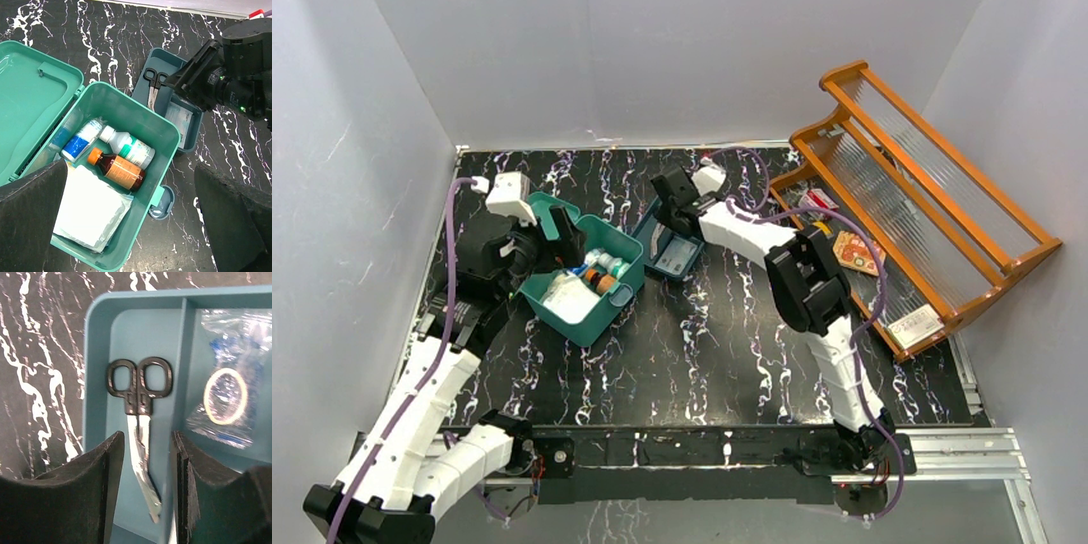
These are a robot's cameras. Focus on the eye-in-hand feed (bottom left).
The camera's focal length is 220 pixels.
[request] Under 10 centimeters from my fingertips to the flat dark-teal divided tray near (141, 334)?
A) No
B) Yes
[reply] B)
